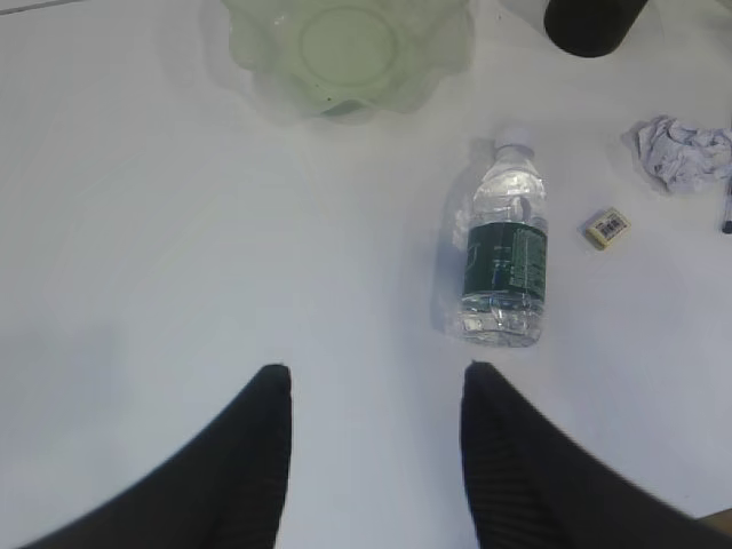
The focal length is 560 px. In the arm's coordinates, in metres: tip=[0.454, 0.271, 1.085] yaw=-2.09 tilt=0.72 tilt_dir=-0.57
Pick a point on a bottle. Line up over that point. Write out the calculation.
Bottle: pixel (501, 308)
Going straight down, the gripper lands at: (349, 443)
Gap right in the image ≈ 0.105 m
Gap up in the image ≈ 0.091 m
Image right, in the arm's axes = (cos(yaw), sin(yaw)) = (cos(-2.09), sin(-2.09)) = (-0.496, -0.868)
Image up, in the arm's axes = (-sin(yaw), cos(yaw)) = (0.868, -0.496)
Move = gap right × image right + gap up × image up = 0.105 × (-0.496, -0.868) + 0.091 × (0.868, -0.496) = (0.027, -0.136) m
New position = tip + move = (0.454, 0.271) + (0.027, -0.136) = (0.481, 0.135) m
Length of the move = √(0.027² + (-0.136)²) = 0.139 m
Lined up to begin with (within 0.02 m)? 0.139 ≥ 0.02, so no
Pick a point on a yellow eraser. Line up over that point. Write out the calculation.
Yellow eraser: pixel (611, 223)
Going straight down, the gripper lands at: (349, 443)
Gap right in the image ≈ 0.213 m
Gap up in the image ≈ 0.176 m
Image right, in the arm's axes = (cos(yaw), sin(yaw)) = (cos(-2.09), sin(-2.09)) = (-0.496, -0.868)
Image up, in the arm's axes = (-sin(yaw), cos(yaw)) = (0.868, -0.496)
Move = gap right × image right + gap up × image up = 0.213 × (-0.496, -0.868) + 0.176 × (0.868, -0.496) = (0.047, -0.272) m
New position = tip + move = (0.454, 0.271) + (0.047, -0.272) = (0.501, -0.001) m
Length of the move = √(0.047² + (-0.272)²) = 0.276 m
Lined up to begin with (within 0.02 m)? 0.276 ≥ 0.02, so no
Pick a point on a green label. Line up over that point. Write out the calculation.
Green label: pixel (507, 252)
Going straight down, the gripper lands at: (349, 443)
Gap right in the image ≈ 0.110 m
Gap up in the image ≈ 0.131 m
Image right, in the arm's axes = (cos(yaw), sin(yaw)) = (cos(-2.09), sin(-2.09)) = (-0.496, -0.868)
Image up, in the arm's axes = (-sin(yaw), cos(yaw)) = (0.868, -0.496)
Move = gap right × image right + gap up × image up = 0.110 × (-0.496, -0.868) + 0.131 × (0.868, -0.496) = (0.059, -0.160) m
New position = tip + move = (0.454, 0.271) + (0.059, -0.160) = (0.513, 0.111) m
Length of the move = √(0.059² + (-0.160)²) = 0.171 m
Lined up to begin with (within 0.02 m)? 0.171 ≥ 0.02, so no
